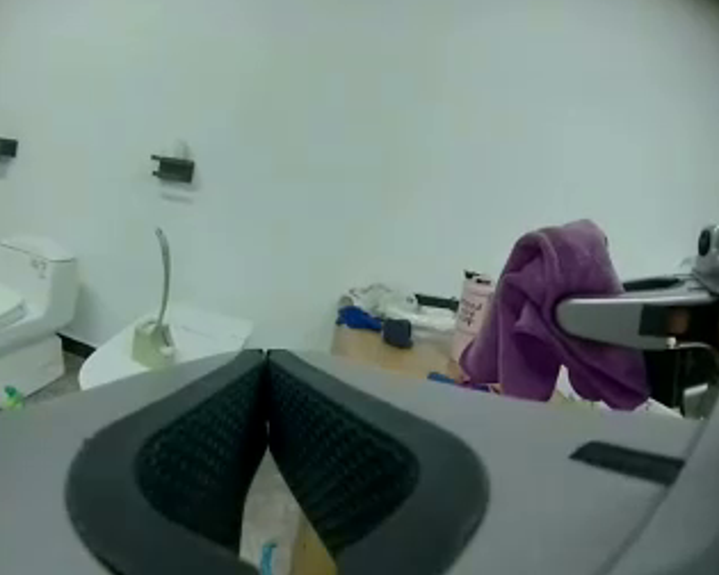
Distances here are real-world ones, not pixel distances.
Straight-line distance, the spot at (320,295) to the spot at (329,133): sixty-one centimetres.
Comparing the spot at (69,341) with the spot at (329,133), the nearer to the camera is the spot at (329,133).
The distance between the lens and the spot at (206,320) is one hundred eighteen centimetres.
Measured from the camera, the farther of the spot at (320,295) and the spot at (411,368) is the spot at (320,295).
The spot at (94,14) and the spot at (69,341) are one hundred sixty-one centimetres apart.
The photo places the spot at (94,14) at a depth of ninety centimetres.
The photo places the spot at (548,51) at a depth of one hundred eleven centimetres.
